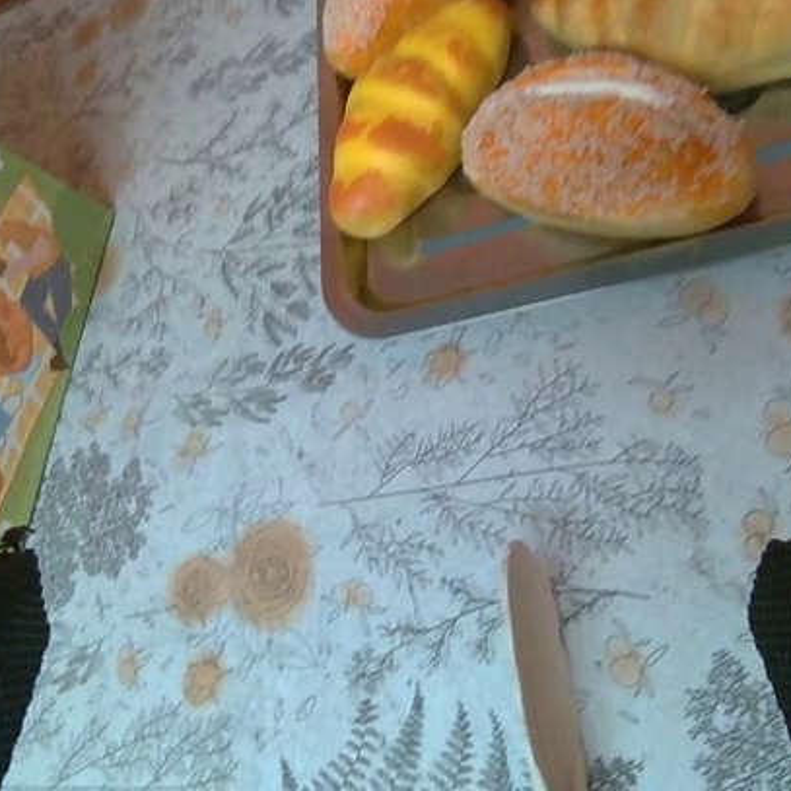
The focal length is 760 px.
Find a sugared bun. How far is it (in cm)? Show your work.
Position in the image: (601, 144)
Edge pixels: (463, 145), (747, 145)
Apparent size = 747 − 463 = 284 px
Actual size ≈ 10.3 cm
Distance from the camera = focal length × actual size ÷ apparent size = 760 × 10.3 ÷ 284 = 27.6 cm
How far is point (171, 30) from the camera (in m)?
0.488
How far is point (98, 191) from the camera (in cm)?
47.1
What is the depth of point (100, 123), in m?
0.492
